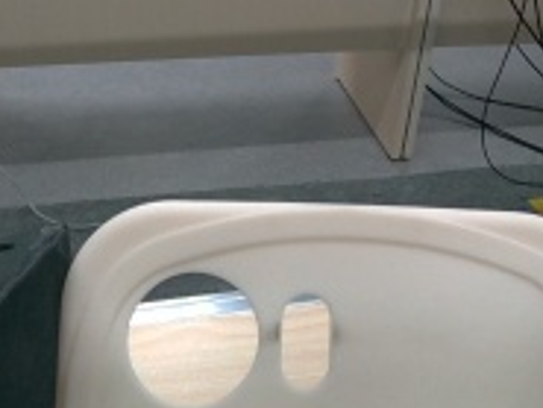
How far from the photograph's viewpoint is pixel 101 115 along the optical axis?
194.1 cm

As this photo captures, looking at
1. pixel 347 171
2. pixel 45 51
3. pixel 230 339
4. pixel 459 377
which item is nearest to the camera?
pixel 459 377

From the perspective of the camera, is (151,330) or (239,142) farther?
(239,142)

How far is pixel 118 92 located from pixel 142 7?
65.0cm

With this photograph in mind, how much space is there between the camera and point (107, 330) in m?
0.09

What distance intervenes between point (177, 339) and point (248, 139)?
1475 mm

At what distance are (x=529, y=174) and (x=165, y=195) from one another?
0.96 metres

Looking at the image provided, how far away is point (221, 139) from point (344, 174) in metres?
0.38

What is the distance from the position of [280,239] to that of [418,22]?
1551 millimetres

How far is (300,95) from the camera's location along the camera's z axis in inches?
81.85

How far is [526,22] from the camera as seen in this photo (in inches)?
59.67

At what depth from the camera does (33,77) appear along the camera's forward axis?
6.993 feet

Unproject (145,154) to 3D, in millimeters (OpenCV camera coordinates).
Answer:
(-346, -137, 1760)

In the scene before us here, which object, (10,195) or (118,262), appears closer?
(118,262)

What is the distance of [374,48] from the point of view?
158.5cm

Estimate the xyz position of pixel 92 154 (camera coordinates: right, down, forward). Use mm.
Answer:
(-492, -137, 1763)

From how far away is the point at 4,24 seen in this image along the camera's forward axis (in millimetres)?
1429

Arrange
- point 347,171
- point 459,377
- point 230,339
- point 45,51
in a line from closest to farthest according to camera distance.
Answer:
point 459,377 → point 230,339 → point 45,51 → point 347,171

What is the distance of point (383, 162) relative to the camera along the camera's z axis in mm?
1746

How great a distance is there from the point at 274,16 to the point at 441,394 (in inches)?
58.65

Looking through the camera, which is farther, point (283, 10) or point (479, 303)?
point (283, 10)

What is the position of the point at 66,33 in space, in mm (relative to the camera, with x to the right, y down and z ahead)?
(-469, -389, 1466)

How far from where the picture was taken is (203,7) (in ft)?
4.82
